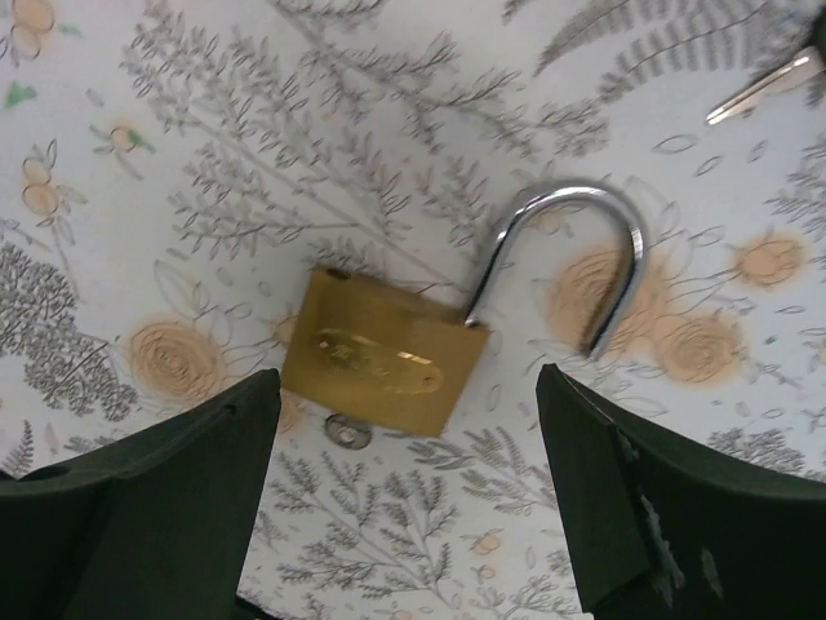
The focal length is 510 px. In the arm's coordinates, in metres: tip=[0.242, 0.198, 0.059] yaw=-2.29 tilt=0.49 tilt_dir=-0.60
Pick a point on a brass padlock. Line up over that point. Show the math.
Brass padlock: pixel (380, 354)
Going straight down, the gripper lands at: (415, 337)
Error right in the image ≈ -0.013 m
Error up in the image ≈ -0.007 m
Image right, in the arm's axes = (cos(yaw), sin(yaw)) = (cos(-2.29), sin(-2.29)) = (-0.659, -0.752)
Image up, in the arm's axes = (-sin(yaw), cos(yaw)) = (0.752, -0.659)
Move = error right × image right + error up × image up = -0.013 × (-0.659, -0.752) + (-0.007) × (0.752, -0.659) = (0.003, 0.014) m
Goal = tip + move = (0.242, 0.198) + (0.003, 0.014) = (0.245, 0.212) m
Distance to move = √(0.003² + 0.014²) = 0.014 m
Already lined up (within 0.02 m)? 0.014 < 0.02, so yes
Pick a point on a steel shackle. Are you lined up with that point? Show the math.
Steel shackle: pixel (543, 196)
Going straight down, the gripper lands at: (415, 337)
Error right in the image ≈ 0.042 m
Error up in the image ≈ 0.046 m
Image right, in the arm's axes = (cos(yaw), sin(yaw)) = (cos(-2.29), sin(-2.29)) = (-0.659, -0.752)
Image up, in the arm's axes = (-sin(yaw), cos(yaw)) = (0.752, -0.659)
Move = error right × image right + error up × image up = 0.042 × (-0.659, -0.752) + 0.046 × (0.752, -0.659) = (0.007, -0.062) m
Goal = tip + move = (0.242, 0.198) + (0.007, -0.062) = (0.249, 0.136) m
Distance to move = √(0.007² + (-0.062)²) = 0.062 m
Lined up (within 0.02 m)? 0.062 ≥ 0.02, so no
